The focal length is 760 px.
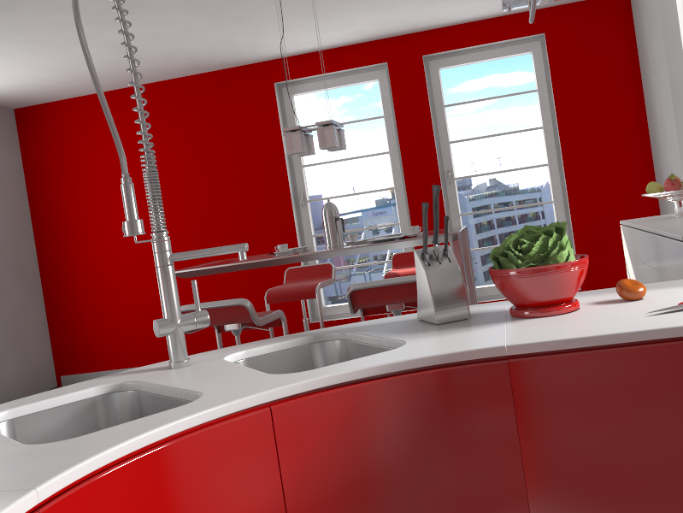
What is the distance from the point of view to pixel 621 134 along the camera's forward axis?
5.94m

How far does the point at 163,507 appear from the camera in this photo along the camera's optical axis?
120 cm

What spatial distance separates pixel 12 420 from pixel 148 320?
5506 mm

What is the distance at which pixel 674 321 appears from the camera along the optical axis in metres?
1.40

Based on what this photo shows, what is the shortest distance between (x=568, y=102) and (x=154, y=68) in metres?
3.39

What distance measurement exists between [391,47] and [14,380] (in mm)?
4277

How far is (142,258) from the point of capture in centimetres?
692

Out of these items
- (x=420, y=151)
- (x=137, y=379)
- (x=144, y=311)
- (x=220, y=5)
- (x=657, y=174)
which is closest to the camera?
(x=137, y=379)

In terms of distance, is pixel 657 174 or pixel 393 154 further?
pixel 393 154

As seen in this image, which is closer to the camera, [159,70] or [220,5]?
[220,5]

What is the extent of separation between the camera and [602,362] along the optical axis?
54.9 inches

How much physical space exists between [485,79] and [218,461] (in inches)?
215

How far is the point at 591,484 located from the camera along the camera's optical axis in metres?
1.42

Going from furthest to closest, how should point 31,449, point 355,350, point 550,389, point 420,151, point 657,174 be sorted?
point 420,151 → point 657,174 → point 355,350 → point 550,389 → point 31,449

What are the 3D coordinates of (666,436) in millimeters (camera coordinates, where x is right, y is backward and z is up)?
(595, -1379, -330)

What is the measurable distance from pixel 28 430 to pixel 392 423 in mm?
747

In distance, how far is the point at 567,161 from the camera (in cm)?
605

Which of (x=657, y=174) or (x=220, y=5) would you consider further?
(x=657, y=174)

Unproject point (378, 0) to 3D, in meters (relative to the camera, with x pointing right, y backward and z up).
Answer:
(0.25, -5.13, 1.75)

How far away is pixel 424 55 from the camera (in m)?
6.23

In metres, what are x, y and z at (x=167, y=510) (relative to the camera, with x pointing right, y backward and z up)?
(-0.27, -1.21, -0.40)

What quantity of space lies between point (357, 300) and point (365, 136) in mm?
3230

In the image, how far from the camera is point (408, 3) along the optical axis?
17.4ft
